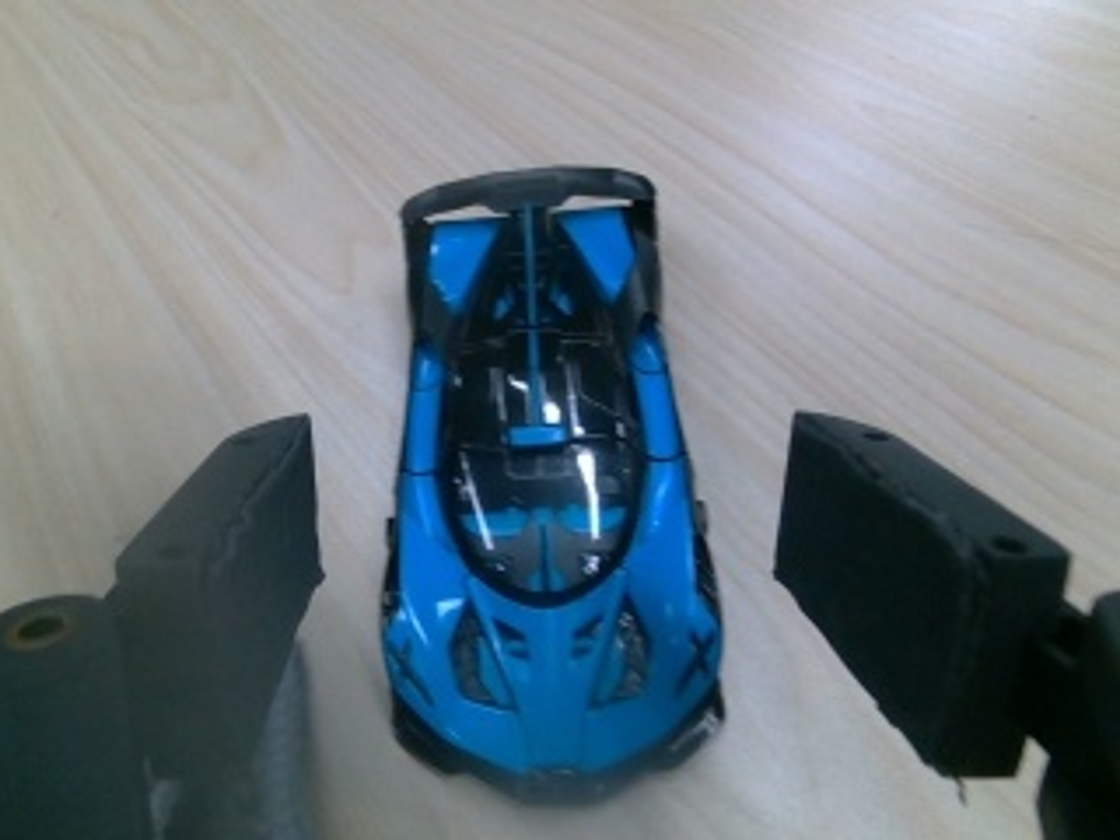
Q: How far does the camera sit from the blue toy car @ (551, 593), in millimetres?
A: 150 millimetres
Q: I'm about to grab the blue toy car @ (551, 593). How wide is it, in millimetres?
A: 63 millimetres
